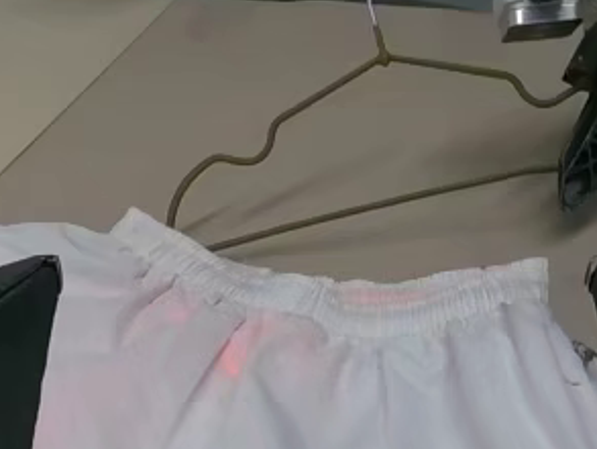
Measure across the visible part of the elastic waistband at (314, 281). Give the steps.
Actual span: about 17.4 cm
Endpoints: (146, 260), (502, 305)
Apparent span = sqrt((502 - 146)^2 + (305 - 260)^2) = 359 px
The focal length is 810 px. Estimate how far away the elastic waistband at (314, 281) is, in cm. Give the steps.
Depth = focal length * actual span / apparent span = 810 * 17.4 / 359 = 39.3 cm
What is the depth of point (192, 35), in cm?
72.1
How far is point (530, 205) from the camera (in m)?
0.481
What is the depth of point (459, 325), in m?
0.361
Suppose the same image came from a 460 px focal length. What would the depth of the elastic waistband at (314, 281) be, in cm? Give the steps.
Depth = focal length * actual span / apparent span = 460 * 17.4 / 359 = 22.3 cm
